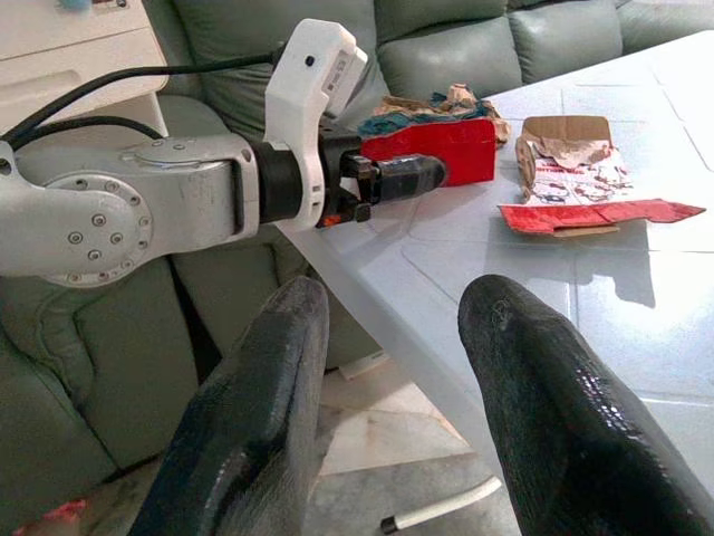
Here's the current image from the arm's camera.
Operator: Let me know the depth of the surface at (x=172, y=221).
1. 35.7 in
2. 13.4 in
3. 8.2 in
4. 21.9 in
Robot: 3
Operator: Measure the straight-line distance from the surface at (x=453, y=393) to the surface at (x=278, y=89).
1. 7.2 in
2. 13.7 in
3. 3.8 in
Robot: 1
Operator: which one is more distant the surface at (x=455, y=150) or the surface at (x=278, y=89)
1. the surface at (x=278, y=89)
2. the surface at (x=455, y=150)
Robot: 2
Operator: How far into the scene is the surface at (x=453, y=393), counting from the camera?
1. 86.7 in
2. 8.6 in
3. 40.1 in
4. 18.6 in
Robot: 2
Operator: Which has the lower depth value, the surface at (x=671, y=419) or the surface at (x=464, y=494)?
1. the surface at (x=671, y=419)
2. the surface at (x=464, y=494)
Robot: 1
